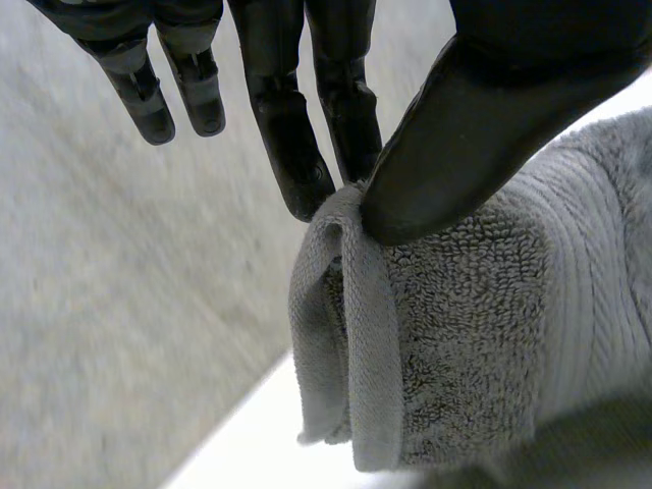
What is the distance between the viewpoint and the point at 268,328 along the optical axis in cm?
65.3

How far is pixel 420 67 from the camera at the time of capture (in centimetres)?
91.9

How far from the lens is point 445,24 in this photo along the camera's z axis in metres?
0.984

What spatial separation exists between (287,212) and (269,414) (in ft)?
1.098

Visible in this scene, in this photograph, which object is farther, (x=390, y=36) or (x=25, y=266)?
(x=390, y=36)

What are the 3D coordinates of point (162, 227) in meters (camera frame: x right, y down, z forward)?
(-0.251, -0.031, 0.609)

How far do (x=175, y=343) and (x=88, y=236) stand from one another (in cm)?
19.7

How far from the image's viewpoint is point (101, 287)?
560 mm

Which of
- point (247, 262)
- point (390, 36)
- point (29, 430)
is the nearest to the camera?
point (29, 430)

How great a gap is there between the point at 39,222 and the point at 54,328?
0.480ft

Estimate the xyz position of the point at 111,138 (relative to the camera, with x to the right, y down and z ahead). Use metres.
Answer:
(-0.326, -0.166, 0.600)

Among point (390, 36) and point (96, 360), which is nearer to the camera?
point (96, 360)

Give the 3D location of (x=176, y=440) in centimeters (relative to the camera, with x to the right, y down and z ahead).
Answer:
(-21.4, 27.5, 56.6)

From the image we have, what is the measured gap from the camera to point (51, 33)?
589 mm

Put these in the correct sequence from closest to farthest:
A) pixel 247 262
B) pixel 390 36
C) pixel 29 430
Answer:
1. pixel 29 430
2. pixel 247 262
3. pixel 390 36

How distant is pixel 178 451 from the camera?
1.851 ft

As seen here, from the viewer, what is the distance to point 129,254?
58.4 cm

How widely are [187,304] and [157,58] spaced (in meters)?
0.408

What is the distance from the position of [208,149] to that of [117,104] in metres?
0.147

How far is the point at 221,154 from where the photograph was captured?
2.198 ft

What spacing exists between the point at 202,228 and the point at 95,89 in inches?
10.36

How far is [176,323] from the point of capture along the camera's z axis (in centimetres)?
59.4

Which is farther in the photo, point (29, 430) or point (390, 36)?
point (390, 36)
